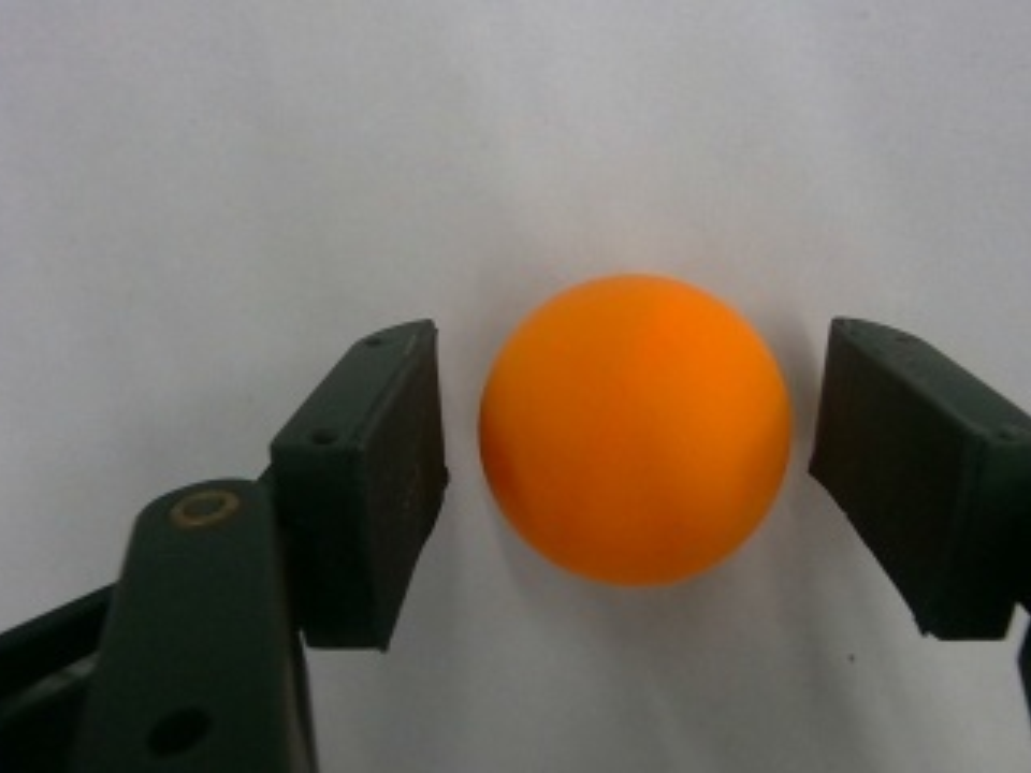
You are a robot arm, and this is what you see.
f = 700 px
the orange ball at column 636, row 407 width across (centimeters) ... 4
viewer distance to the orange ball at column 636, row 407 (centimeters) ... 8
